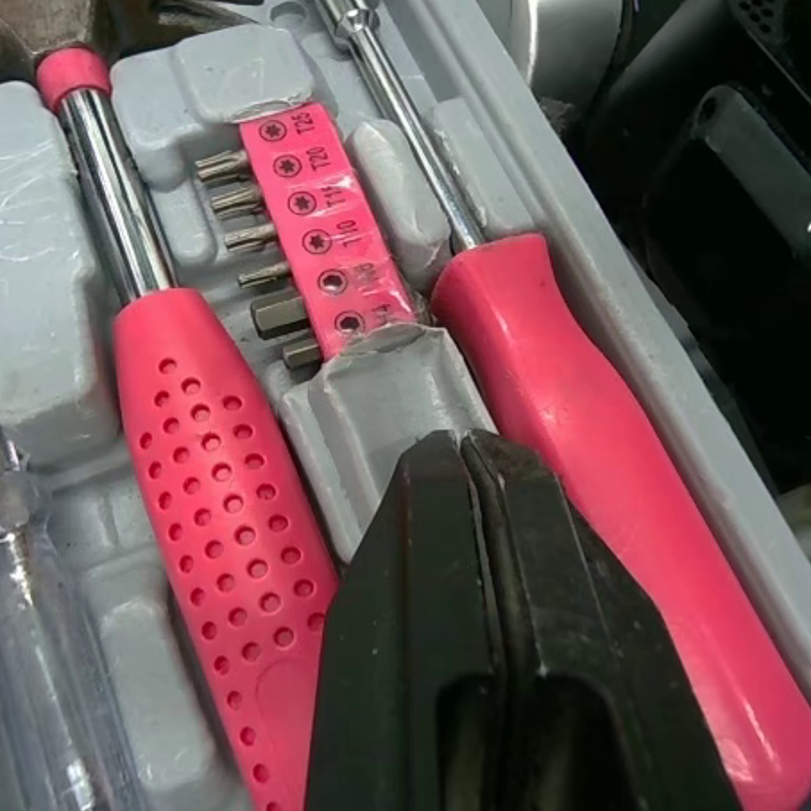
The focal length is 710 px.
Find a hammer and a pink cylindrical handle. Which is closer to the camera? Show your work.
Hammer: pixel (34, 15), depth ≈ 12.8 cm
Pink cylindrical handle: pixel (249, 570), depth ≈ 9.6 cm
Compare the depths: 9.6 < 12.8
Closer to the camera: pink cylindrical handle
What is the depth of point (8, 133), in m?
0.119
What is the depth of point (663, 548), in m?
0.095
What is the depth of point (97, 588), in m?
0.102
